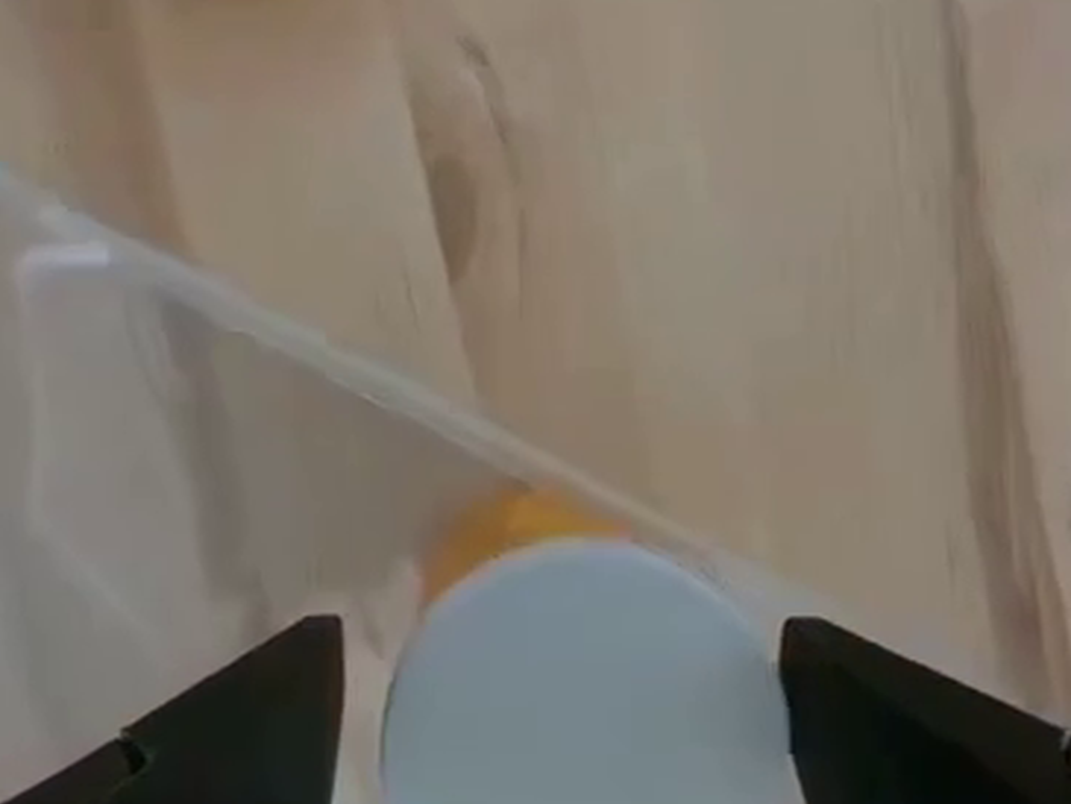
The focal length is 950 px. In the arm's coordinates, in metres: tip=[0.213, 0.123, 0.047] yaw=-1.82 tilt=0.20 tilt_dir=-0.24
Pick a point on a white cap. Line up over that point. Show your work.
White cap: at (585, 758)
Where the gripper would land: (577, 654)
Offset right in the image: about 0.001 m
Offset up in the image: about -0.011 m
Image right, in the arm's axes = (cos(yaw), sin(yaw)) = (cos(-1.82), sin(-1.82)) = (-0.247, -0.969)
Image up, in the arm's axes = (-sin(yaw), cos(yaw)) = (0.969, -0.247)
Move = offset right * image right + offset up * image up = 0.001 * (-0.247, -0.969) + (-0.011) * (0.969, -0.247) = (-0.011, 0.002) m
Target = tip + move = (0.213, 0.123) + (-0.011, 0.002) = (0.202, 0.125) m
Length of the move = sqrt((-0.011)^2 + 0.002^2) = 0.011 m
Lined up to begin with (within 0.02 m)? 0.011 < 0.02, so yes
